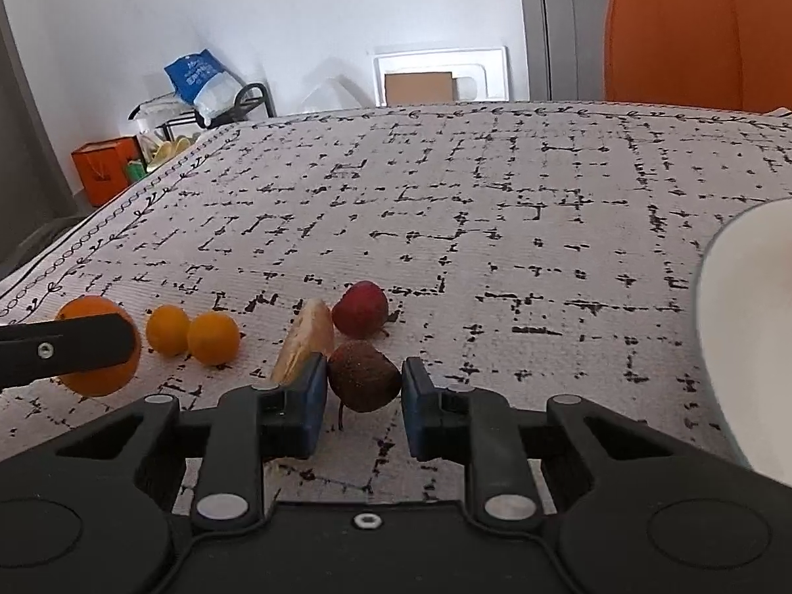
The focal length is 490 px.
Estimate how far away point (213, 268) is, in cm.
27.5
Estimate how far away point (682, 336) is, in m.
0.172
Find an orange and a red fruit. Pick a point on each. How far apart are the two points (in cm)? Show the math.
Orange: at (213, 331), depth ≈ 20.8 cm
Red fruit: at (362, 311), depth ≈ 20.4 cm
Gap in the image plane ≈ 6.7 cm
Depth gap = 20.8 - 20.4 = 0.4 cm
Straight-line distance = sqrt(gap in the image plane^2 + depth gap^2) = sqrt(6.7^2 + 0.4^2) = 6.7 cm
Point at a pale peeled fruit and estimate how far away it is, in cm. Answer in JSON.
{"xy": [311, 335], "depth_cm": 17.9}
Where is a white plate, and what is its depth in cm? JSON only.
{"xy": [779, 243], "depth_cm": 16.2}
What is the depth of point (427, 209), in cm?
28.7
